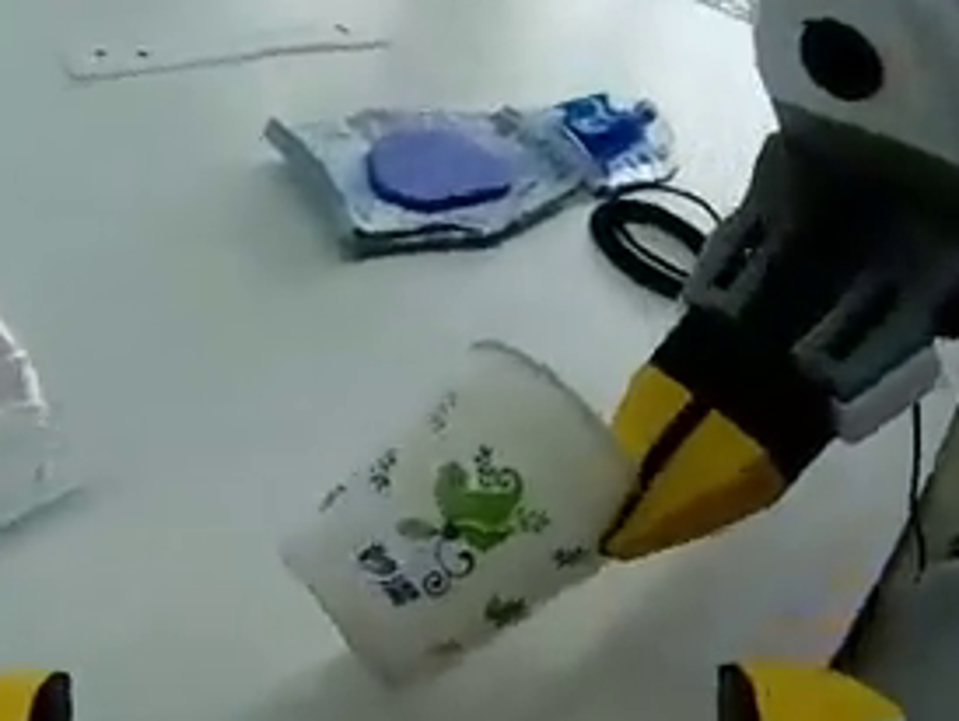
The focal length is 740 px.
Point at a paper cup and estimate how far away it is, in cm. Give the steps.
Pixel: (481, 509)
Edges: (348, 645), (585, 408)
Apparent size = sqrt((585 - 348)^2 + (645 - 408)^2) = 335 px
Real size ≈ 8.1 cm
Depth = focal length * real size / apparent size = 740 * 8.1 / 335 = 17.9 cm
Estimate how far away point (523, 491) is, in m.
0.17
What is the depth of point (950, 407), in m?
0.47
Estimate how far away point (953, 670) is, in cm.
24.1
